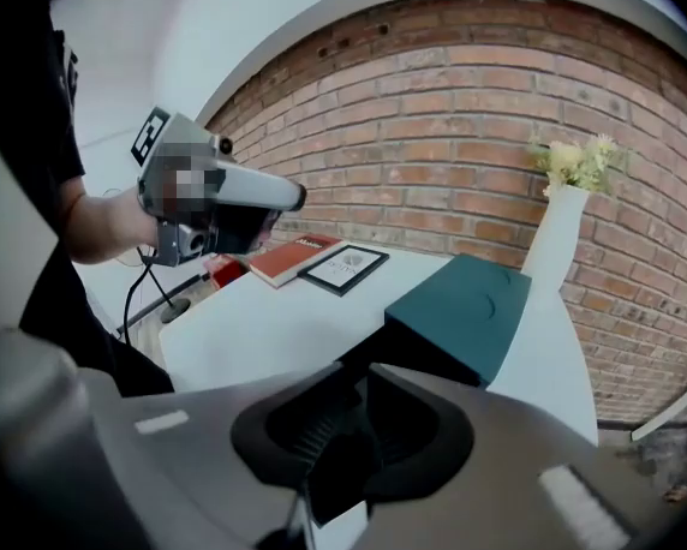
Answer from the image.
Input: Can you tell if the teal box is more than 0.1 meters away from the camera? True or false?
Output: true
Input: Can you see the tray? True or false?
Output: true
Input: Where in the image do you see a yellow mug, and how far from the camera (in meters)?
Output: I can't spot any yellow mug.
